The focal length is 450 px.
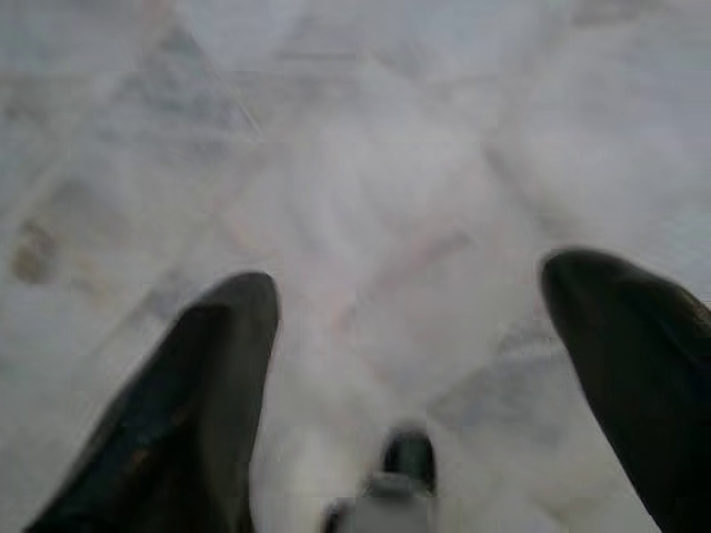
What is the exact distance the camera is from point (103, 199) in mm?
804

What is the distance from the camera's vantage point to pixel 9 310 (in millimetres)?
814

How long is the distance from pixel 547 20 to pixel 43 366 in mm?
1077

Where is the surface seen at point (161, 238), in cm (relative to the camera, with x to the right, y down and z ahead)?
(-33.7, -3.9, 78.1)

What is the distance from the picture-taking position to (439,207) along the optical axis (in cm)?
70.0

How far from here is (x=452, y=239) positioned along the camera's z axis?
0.687m

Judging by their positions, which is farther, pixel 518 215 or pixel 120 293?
pixel 120 293

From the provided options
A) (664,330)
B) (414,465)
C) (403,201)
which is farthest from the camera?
(403,201)

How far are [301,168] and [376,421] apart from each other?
42.5 cm

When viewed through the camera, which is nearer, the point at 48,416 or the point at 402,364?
the point at 402,364

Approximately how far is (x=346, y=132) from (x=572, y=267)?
704 millimetres

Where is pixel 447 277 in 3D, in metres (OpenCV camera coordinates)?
(0.141, 0.025, 0.679)

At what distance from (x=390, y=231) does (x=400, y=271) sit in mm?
66

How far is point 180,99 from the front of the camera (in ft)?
2.637

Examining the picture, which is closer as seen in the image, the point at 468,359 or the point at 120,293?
the point at 468,359

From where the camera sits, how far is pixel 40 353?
0.800m

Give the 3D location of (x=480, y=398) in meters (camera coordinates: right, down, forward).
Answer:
(0.183, 0.200, 0.646)

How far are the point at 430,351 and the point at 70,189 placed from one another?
0.703m

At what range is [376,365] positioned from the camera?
67.5 centimetres

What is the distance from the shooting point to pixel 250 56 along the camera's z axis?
799 mm

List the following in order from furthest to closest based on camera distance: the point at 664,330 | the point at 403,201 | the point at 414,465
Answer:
the point at 403,201 > the point at 414,465 > the point at 664,330

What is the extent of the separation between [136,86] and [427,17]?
1.772 ft

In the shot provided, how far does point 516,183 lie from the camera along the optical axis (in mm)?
691
